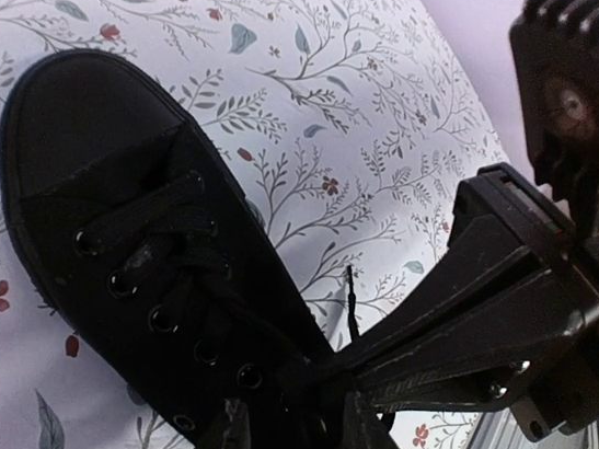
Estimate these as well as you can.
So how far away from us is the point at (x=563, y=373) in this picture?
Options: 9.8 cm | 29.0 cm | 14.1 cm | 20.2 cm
9.8 cm
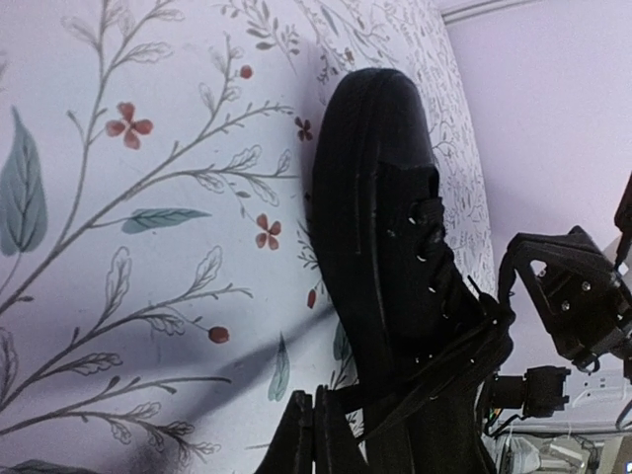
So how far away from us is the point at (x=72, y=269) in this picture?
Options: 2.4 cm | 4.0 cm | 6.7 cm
6.7 cm
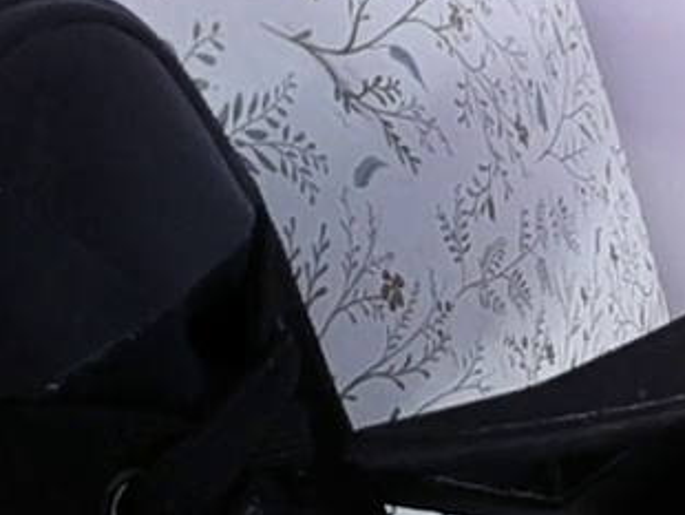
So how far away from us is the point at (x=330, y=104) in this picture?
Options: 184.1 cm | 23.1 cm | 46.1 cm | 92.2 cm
23.1 cm
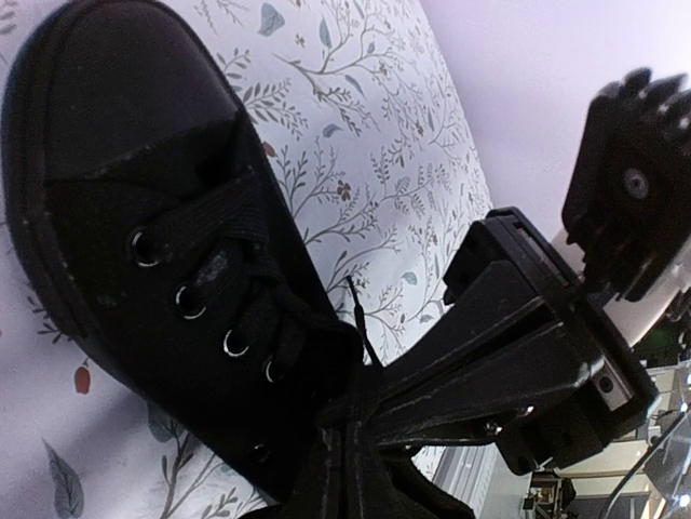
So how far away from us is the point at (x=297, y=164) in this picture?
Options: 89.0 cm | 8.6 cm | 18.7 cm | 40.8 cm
18.7 cm
